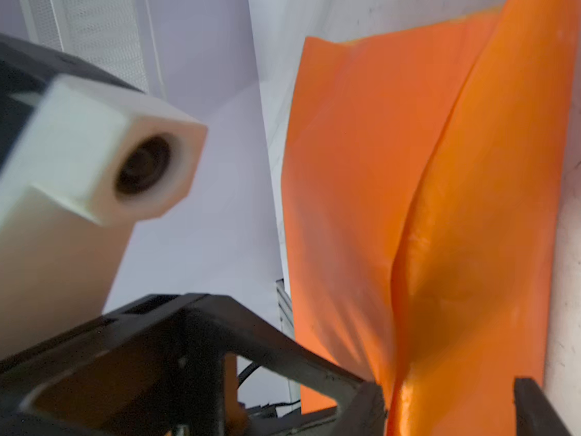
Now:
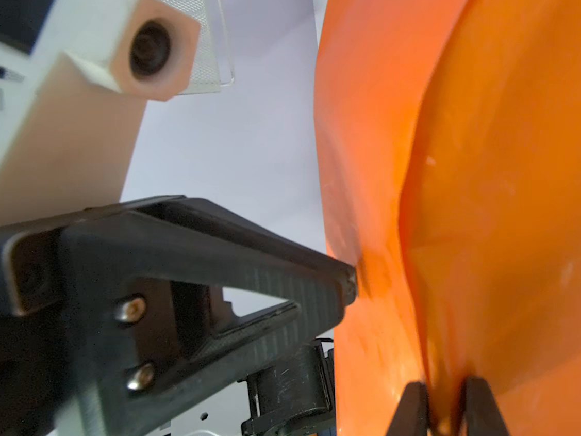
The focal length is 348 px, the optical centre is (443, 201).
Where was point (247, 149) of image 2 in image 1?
[188, 212]
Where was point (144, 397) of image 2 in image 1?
moved
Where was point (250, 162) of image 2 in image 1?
[192, 225]
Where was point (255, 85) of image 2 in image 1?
hidden
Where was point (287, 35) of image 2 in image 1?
[232, 100]
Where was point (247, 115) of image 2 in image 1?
hidden
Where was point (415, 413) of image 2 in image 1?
on the gripper
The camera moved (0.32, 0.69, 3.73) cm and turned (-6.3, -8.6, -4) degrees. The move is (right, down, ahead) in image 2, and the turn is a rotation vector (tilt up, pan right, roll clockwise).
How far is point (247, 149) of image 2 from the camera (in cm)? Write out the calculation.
In image 1: (188, 212)
Lens distortion: small
With the camera's turn undone = (188, 212) rotated by (6.3, 8.6, 4) degrees = (261, 160)
Shift in x = 261 - 247 = 14 px
Pixels from centre = 261 - 443 = -182 px
Depth = (focal length × move right - pixels from centre × move ahead) / shift = (348 × 0.32 - (-182) × 3.73) / 14 = (111.36 - (-678.86)) / 14 = 790.22 / 14 = 56.4 cm
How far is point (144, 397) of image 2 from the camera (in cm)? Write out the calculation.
In image 1: it moved, so can't triangulate
Estimated depth ≈ 10.7 cm
